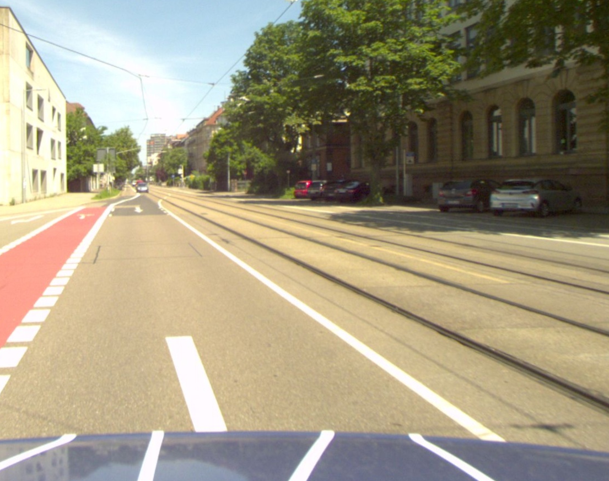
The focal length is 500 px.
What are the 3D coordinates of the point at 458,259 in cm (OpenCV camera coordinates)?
(281, 31, 1145)

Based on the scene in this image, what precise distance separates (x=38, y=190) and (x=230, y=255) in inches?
1394

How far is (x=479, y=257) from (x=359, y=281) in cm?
419

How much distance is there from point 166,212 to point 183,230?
28.5 ft

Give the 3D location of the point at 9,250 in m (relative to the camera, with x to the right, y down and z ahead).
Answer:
(-7.29, 0.35, 11.11)

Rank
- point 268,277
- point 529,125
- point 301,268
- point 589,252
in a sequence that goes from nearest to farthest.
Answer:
point 268,277 → point 301,268 → point 589,252 → point 529,125

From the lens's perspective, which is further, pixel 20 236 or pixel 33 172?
pixel 33 172

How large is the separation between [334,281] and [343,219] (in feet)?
41.0

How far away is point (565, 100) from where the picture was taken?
27711 mm

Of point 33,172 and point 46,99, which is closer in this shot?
point 33,172

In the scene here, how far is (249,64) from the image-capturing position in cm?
4358

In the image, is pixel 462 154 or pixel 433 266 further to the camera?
pixel 462 154

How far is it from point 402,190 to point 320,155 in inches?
715

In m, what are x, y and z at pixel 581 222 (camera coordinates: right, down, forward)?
(8.81, -0.79, 20.55)

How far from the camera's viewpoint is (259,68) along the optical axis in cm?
4328

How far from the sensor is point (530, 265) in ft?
36.2

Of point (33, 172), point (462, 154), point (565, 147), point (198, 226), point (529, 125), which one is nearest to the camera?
point (198, 226)

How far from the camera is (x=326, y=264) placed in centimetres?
1019

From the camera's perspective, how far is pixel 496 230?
17.8m

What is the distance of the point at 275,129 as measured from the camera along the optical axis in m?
42.1

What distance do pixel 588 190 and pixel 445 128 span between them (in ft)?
34.7

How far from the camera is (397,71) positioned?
3008 cm

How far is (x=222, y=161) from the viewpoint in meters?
68.4
